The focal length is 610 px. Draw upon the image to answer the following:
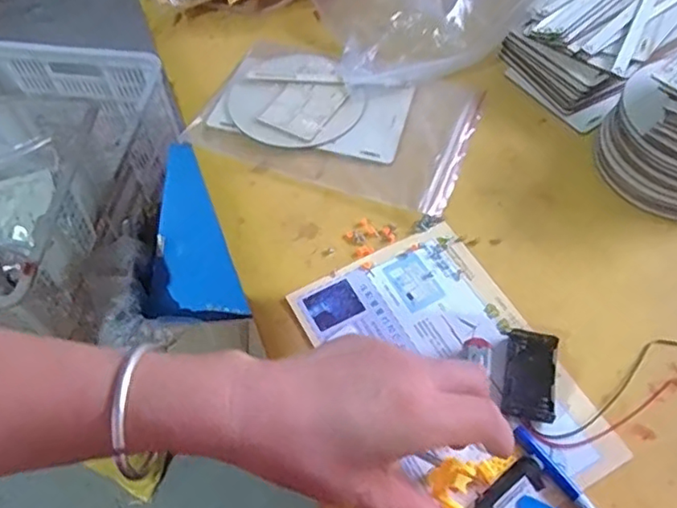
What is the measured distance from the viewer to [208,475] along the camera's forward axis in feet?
3.700

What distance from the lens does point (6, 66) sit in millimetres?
1288

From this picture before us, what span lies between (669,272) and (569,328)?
0.092 m

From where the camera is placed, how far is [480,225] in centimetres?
47.5

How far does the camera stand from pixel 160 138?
1.275 meters

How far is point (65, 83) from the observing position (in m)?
1.348

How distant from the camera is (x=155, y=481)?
1125 millimetres

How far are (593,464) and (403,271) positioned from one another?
0.179 m

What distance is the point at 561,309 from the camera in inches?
17.11

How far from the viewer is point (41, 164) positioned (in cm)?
97.7

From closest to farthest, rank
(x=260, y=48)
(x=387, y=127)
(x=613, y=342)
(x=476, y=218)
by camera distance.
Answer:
1. (x=613, y=342)
2. (x=476, y=218)
3. (x=387, y=127)
4. (x=260, y=48)

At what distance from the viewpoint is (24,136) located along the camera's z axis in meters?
1.011

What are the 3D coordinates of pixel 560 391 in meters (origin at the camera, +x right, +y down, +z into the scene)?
(0.145, 0.090, 0.400)

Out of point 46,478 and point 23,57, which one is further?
point 23,57

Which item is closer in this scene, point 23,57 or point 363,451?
point 363,451

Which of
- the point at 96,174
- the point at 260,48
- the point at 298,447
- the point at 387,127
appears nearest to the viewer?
the point at 298,447

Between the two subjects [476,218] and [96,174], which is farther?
[96,174]

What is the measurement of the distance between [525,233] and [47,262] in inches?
27.06

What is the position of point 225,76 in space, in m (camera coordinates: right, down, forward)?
(-0.109, -0.172, 0.590)

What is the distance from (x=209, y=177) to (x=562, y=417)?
336 millimetres

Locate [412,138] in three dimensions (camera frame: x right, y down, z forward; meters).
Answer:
(0.064, -0.100, 0.526)

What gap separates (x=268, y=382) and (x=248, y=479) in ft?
2.915

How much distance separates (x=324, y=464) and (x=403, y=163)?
0.291m
